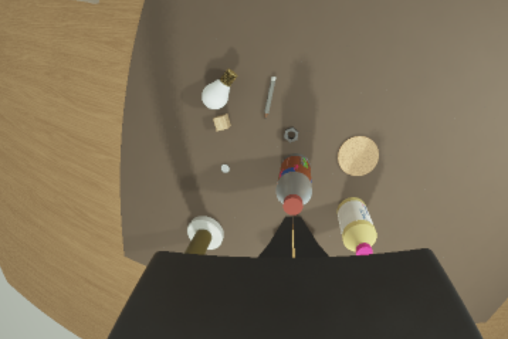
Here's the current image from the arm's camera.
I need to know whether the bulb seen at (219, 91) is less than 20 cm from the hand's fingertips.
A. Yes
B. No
B
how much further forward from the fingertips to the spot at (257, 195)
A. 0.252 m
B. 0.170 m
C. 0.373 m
C
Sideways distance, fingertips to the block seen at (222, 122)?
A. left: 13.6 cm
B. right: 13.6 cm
A
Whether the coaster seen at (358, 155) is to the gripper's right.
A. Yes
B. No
A
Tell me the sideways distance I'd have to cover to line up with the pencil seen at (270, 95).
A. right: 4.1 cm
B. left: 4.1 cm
B
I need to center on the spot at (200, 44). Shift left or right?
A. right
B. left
B
